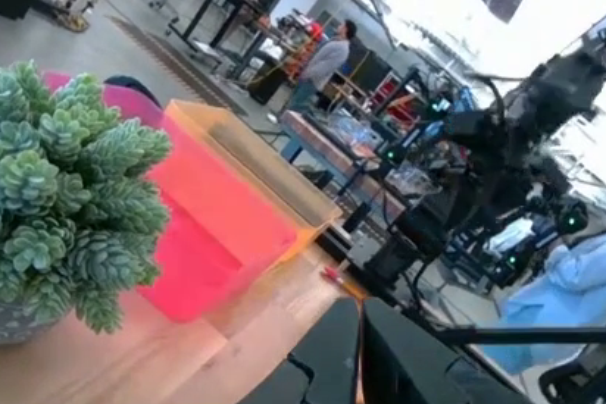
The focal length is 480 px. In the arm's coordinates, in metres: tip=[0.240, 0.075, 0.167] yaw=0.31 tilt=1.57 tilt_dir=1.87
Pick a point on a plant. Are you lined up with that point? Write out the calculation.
Plant: at (3, 193)
Going straight down, the gripper lands: below the picture
Error right in the picture ≈ -0.110 m
Error up in the picture ≈ 0.079 m
Picture right, in the arm's axes = (cos(yaw), sin(yaw)) = (cos(0.31), sin(0.31)) = (0.952, 0.305)
Picture up, in the arm's axes = (-sin(yaw), cos(yaw)) = (-0.305, 0.952)
Move = error right * picture right + error up * picture up = -0.110 * (0.952, 0.305) + 0.079 * (-0.305, 0.952) = (-0.129, 0.042) m
Goal = tip + move = (0.240, 0.075) + (-0.129, 0.042) = (0.111, 0.117) m
Length of the move = sqrt((-0.129)^2 + 0.042^2) = 0.136 m
Lined up (within 0.02 m)? 0.136 >= 0.02, so no
